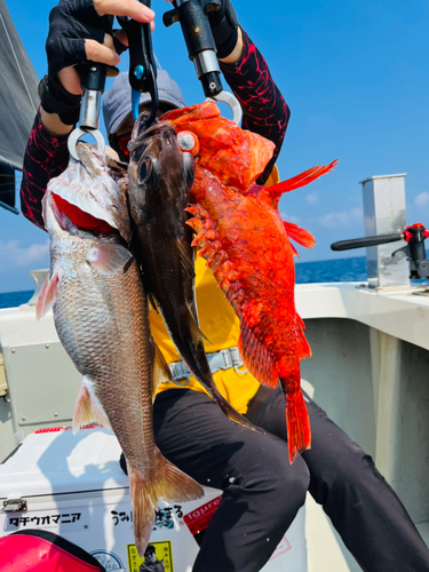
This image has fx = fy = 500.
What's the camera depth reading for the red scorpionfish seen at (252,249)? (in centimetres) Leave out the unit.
54.8
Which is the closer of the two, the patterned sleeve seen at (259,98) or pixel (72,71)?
pixel (72,71)
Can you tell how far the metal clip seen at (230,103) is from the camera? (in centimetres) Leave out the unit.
61.5
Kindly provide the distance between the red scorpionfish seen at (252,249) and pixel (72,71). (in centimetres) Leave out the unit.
33.2
